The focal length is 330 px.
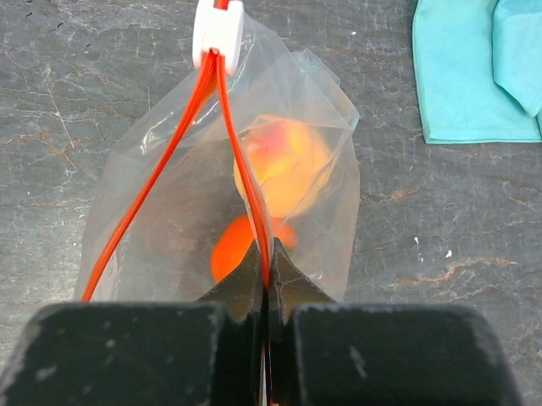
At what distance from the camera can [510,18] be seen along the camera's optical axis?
42.0 centimetres

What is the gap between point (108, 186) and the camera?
0.32 meters

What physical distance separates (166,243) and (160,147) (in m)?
0.10

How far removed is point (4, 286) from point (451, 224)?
18.58 inches

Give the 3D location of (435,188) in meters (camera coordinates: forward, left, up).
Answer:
(0.398, -0.200, 0.019)

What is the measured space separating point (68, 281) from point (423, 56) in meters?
0.46

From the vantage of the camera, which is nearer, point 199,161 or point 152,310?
point 152,310

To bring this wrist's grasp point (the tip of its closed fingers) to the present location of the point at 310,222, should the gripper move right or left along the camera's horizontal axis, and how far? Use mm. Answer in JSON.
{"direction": "right", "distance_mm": 44}

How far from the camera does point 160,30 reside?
1.125ft

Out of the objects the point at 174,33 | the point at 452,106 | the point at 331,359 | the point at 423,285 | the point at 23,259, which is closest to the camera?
the point at 331,359

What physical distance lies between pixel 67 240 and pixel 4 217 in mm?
57

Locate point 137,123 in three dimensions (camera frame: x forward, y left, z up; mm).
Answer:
(329, 133, 80)

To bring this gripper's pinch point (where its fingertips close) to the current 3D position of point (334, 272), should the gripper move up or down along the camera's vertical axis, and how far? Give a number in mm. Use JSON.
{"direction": "down", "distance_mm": 58}

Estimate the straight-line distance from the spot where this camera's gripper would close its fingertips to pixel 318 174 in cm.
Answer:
21.4

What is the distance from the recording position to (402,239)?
38.2 cm

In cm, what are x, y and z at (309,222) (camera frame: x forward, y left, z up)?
(35.1, -4.1, -2.0)

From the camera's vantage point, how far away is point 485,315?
398mm

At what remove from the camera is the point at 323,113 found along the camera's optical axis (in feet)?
1.21

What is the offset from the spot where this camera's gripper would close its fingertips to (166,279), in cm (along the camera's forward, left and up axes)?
(17.2, 10.0, -5.7)

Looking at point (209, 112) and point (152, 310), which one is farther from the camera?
point (209, 112)

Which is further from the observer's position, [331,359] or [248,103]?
[248,103]

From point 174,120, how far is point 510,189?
42.2 cm

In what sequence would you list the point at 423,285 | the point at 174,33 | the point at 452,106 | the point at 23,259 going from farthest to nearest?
the point at 452,106 → the point at 423,285 → the point at 174,33 → the point at 23,259

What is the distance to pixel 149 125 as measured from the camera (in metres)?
0.33

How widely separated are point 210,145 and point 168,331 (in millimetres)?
323

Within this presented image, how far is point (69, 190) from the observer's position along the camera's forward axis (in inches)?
12.21

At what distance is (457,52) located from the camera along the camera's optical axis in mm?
417
